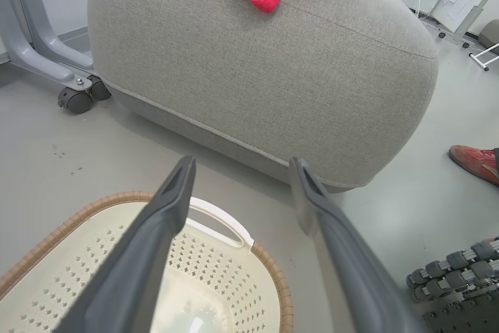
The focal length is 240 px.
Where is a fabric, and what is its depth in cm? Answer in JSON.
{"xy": [304, 81], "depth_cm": 30.1}
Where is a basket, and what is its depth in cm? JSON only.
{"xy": [223, 295], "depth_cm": 31.5}
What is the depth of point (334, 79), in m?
0.29
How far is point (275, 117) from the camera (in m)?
0.34
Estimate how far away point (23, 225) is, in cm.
34.0
